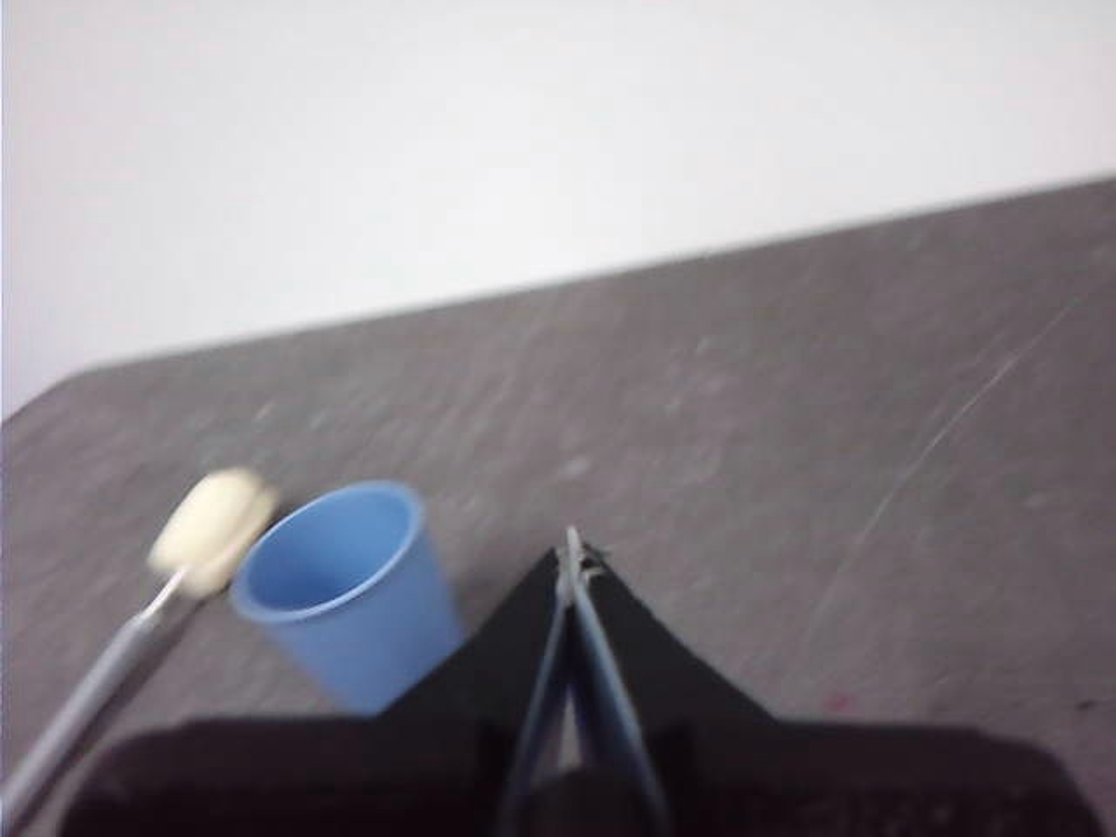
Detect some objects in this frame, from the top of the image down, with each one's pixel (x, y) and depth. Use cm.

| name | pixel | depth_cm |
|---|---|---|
| brush with metal handle | [203, 543] | 50.7 |
| blue plastic cup | [351, 583] | 39.1 |

